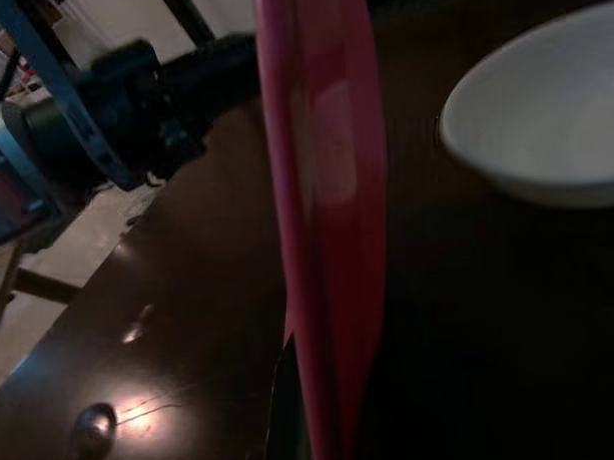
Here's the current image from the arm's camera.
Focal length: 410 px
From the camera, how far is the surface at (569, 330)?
17.4 centimetres
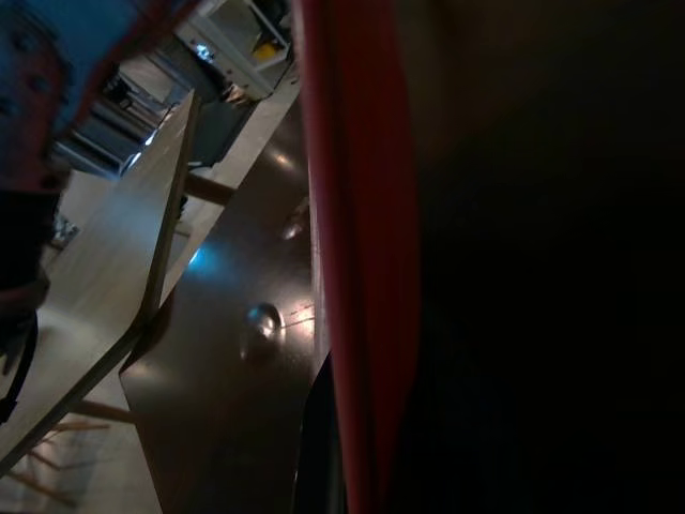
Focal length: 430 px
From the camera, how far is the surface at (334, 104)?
6.1 centimetres
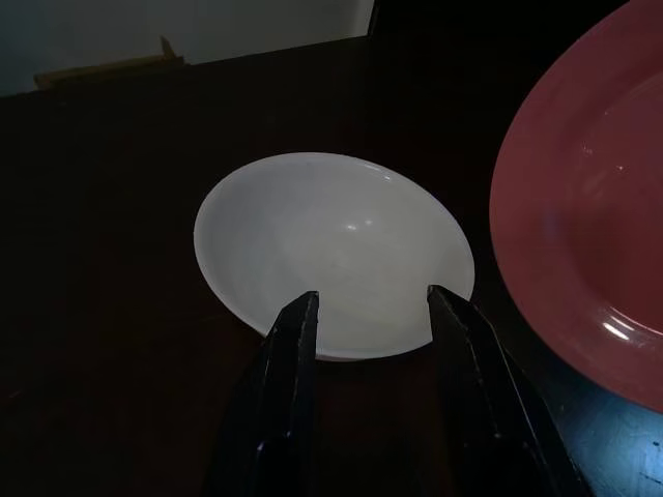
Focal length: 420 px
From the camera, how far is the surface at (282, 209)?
27.7 centimetres
